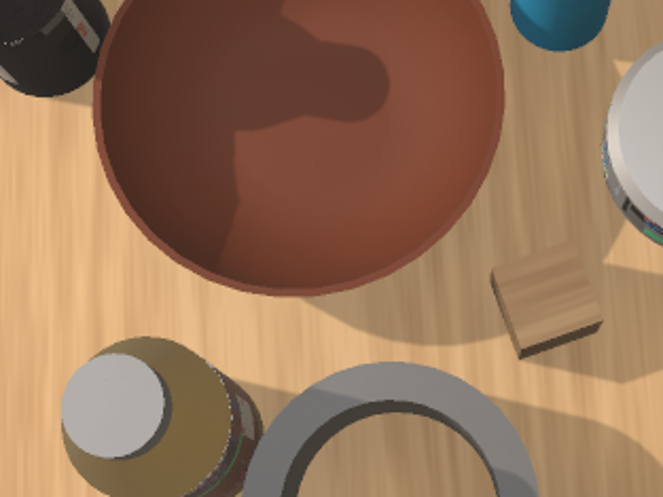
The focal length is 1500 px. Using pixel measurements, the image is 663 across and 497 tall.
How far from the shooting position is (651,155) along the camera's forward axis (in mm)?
550

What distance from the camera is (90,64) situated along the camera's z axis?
0.602 metres

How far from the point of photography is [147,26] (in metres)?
0.583

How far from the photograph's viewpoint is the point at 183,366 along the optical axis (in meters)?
0.476

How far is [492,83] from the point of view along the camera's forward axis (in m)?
0.557

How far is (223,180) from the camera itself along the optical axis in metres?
0.594

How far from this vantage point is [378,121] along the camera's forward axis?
1.949ft

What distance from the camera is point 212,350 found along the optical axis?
0.586 m
